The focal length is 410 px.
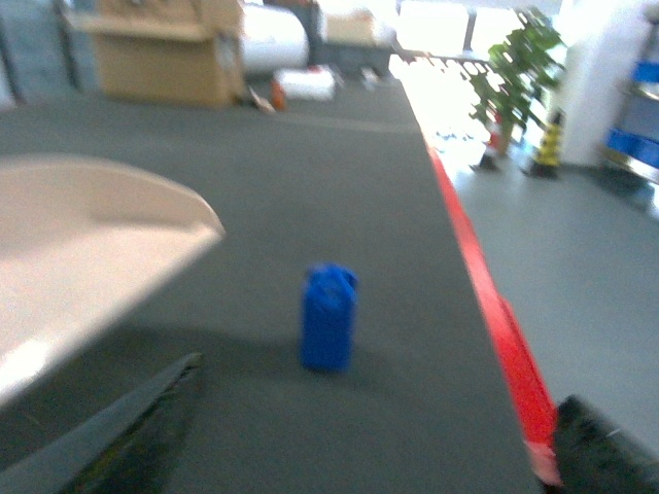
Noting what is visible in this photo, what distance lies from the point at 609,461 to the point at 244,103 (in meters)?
1.476

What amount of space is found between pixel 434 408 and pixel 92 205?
1.122ft

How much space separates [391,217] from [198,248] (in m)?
0.428

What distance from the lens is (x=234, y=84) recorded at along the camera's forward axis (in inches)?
52.15

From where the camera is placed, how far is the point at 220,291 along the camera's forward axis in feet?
1.501

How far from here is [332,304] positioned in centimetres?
30.4

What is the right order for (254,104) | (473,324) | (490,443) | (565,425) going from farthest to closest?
(254,104), (473,324), (490,443), (565,425)

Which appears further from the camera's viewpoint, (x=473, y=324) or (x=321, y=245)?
(x=321, y=245)

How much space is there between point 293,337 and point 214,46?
1.026m

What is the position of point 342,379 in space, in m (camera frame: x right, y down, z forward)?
(0.004, 0.108, 0.355)

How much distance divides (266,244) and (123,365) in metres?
0.272

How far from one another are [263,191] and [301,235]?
0.566 feet

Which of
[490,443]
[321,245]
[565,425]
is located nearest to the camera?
[565,425]

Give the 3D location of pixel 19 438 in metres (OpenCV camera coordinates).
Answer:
(-0.216, 0.125, 0.278)

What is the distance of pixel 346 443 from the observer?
300 mm

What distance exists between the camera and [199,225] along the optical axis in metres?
0.377

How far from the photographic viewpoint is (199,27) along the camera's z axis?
3.434 ft

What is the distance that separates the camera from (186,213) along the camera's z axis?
37.3cm

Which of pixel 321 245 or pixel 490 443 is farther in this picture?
pixel 321 245

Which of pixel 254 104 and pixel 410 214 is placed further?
pixel 254 104

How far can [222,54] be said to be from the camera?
1.160m

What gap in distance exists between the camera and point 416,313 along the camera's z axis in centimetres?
46.6

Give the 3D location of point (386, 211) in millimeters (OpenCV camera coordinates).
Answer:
(88, -77, 742)
